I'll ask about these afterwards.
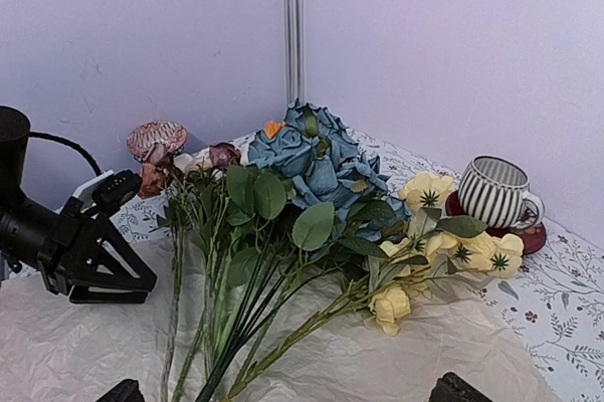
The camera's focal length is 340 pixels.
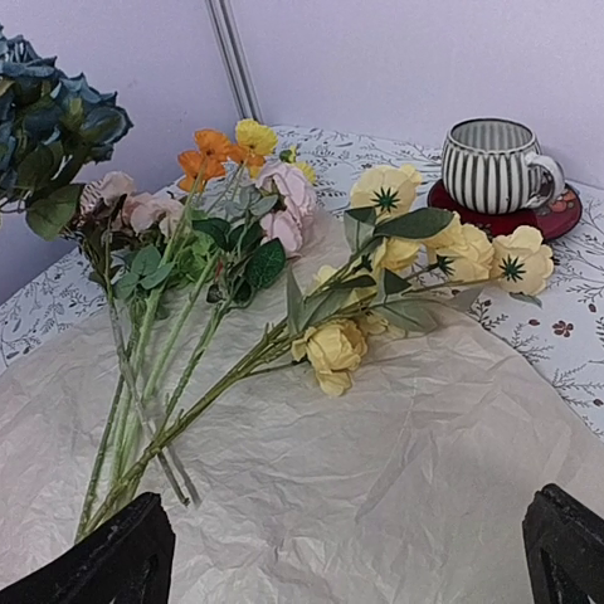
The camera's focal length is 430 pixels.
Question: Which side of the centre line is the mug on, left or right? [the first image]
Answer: right

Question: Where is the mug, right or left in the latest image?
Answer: right

